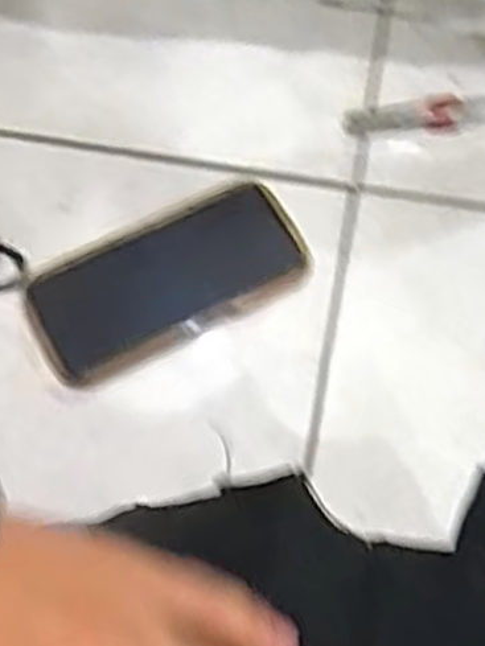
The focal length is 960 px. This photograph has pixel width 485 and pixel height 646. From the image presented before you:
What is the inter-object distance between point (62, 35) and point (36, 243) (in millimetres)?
174

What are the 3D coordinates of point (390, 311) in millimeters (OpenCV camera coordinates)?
(92, -7, 588)

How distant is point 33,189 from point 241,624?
372 mm

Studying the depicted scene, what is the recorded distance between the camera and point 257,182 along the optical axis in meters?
0.623

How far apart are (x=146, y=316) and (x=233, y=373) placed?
65mm

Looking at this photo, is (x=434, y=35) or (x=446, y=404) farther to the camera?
(x=434, y=35)

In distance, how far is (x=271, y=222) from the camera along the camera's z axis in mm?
608

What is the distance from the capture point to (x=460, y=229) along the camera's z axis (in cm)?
61.4

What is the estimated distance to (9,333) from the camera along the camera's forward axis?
0.592 metres

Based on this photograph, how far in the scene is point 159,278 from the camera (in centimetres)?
59.8

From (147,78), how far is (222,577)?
416mm

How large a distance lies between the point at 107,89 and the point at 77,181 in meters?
0.078

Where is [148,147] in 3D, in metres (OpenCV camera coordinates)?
(-0.062, -0.117, 0.646)

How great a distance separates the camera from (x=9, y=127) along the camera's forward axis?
658 millimetres

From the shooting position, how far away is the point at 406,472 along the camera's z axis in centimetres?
54.6

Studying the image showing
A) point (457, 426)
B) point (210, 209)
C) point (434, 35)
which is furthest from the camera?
point (434, 35)

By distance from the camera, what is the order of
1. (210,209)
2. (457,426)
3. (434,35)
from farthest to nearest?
(434,35) > (210,209) > (457,426)

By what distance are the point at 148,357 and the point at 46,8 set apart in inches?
11.32

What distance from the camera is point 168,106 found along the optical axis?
65.8cm

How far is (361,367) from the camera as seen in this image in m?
0.575

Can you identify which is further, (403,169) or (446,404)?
(403,169)

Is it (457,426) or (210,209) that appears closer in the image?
(457,426)

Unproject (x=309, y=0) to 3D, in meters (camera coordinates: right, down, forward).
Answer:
(0.049, -0.232, 0.695)
